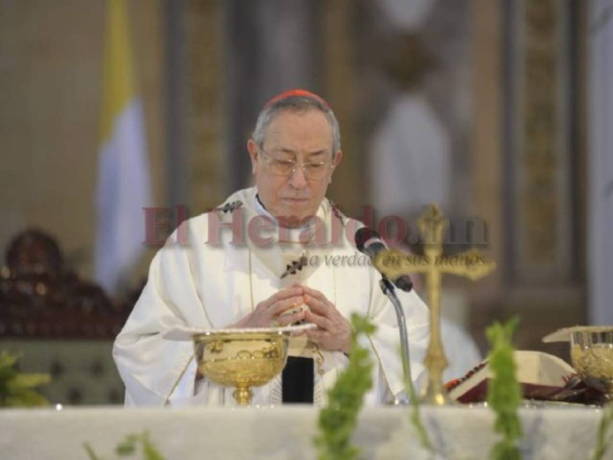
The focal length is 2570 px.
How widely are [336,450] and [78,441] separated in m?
0.84

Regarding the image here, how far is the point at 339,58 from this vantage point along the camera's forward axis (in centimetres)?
1747

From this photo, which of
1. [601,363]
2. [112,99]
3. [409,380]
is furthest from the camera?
[112,99]

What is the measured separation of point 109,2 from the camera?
16391mm

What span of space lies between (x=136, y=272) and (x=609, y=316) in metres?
3.25

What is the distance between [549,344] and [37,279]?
4.97m

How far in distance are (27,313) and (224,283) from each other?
9.51ft

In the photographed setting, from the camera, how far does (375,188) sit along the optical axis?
17.6 meters

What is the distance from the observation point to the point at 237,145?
1709 centimetres

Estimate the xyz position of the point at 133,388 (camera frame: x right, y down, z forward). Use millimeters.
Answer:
(-504, 460, 7461)

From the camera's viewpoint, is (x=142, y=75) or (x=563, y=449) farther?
(x=142, y=75)

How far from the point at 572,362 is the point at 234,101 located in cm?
1103

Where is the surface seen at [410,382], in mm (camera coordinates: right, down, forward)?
(177, 258, 4352)

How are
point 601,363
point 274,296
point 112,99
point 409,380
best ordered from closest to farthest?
point 409,380
point 601,363
point 274,296
point 112,99

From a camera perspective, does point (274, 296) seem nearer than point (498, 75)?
Yes

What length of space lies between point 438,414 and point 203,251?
12.5ft

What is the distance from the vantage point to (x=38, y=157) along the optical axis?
16484 mm

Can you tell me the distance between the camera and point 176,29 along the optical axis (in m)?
16.9

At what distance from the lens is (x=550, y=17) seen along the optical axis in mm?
17547

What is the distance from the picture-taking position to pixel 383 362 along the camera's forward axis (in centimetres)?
757

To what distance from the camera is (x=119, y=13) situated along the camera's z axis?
635 inches

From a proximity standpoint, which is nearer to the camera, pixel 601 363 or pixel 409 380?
pixel 409 380

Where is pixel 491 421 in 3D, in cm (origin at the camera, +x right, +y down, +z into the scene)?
(32, 34, 449)
